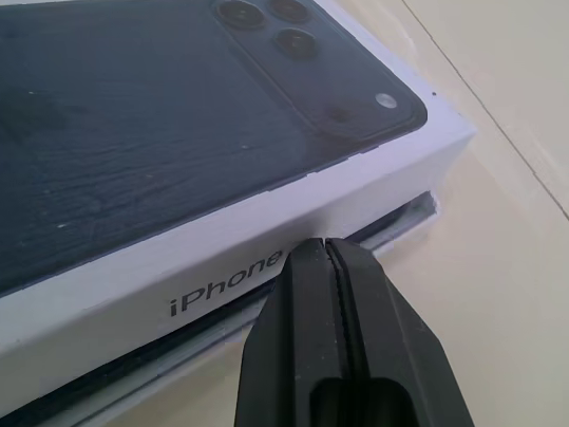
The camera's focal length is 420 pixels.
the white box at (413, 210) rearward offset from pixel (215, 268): 5.8 centimeters.
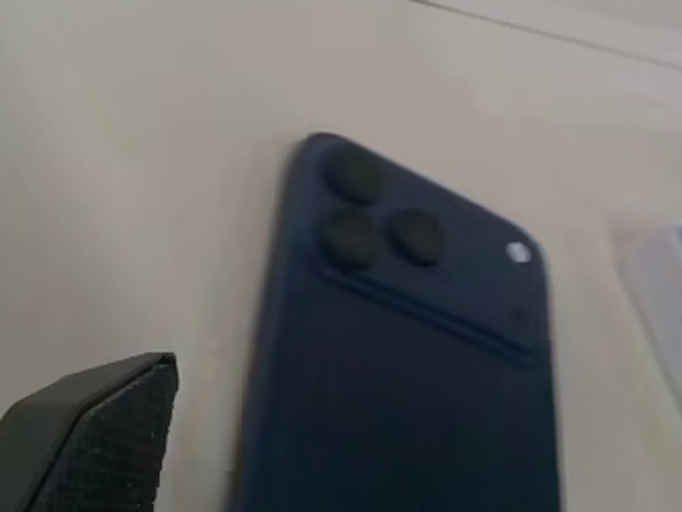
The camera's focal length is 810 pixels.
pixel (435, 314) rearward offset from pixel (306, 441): 3.8 centimeters.
